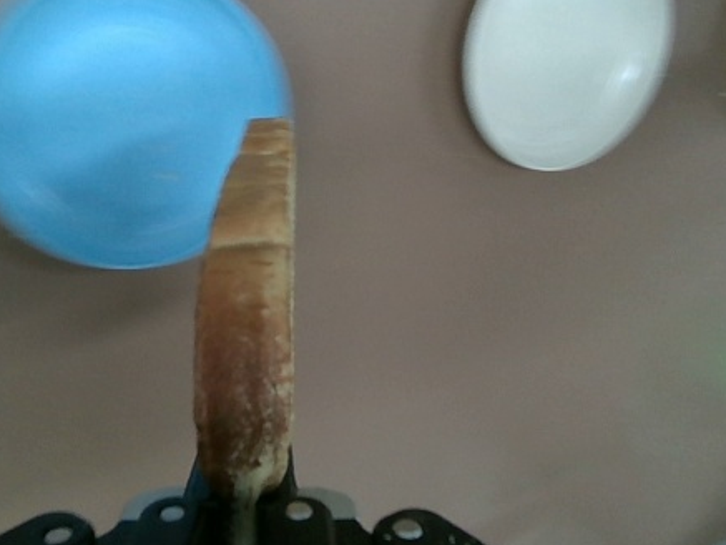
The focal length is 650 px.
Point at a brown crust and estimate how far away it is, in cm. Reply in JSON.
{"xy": [243, 331], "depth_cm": 13.0}
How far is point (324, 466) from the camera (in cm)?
59.3
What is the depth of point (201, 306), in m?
0.13
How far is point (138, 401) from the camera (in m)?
0.51
